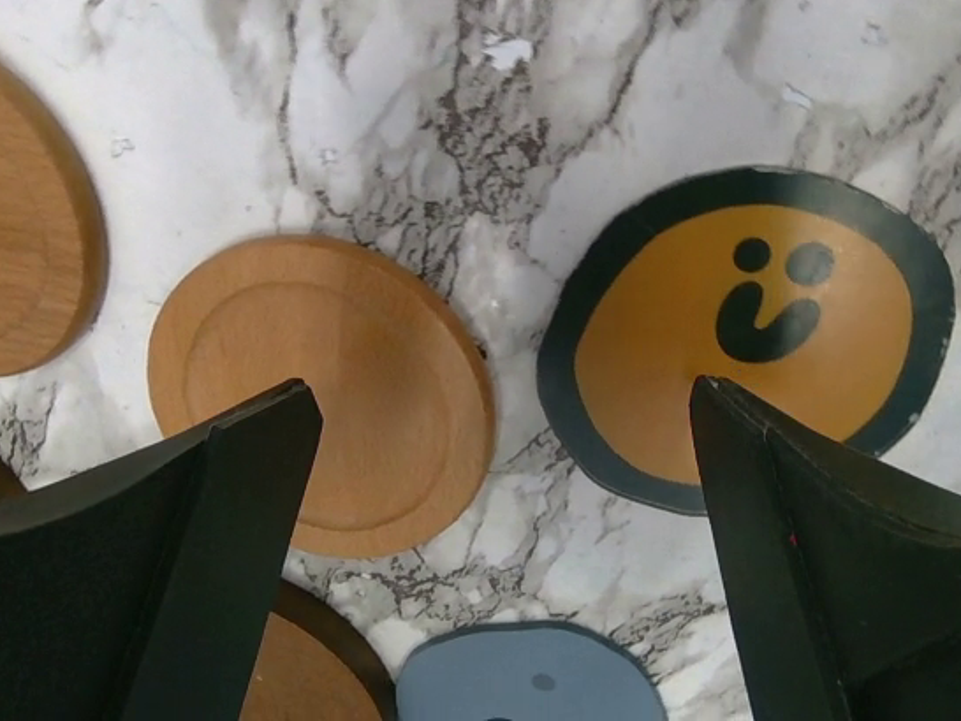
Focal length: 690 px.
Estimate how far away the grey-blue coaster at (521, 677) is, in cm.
20.6
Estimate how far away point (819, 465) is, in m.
0.09
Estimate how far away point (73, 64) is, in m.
0.15
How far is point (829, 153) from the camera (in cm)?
13.7
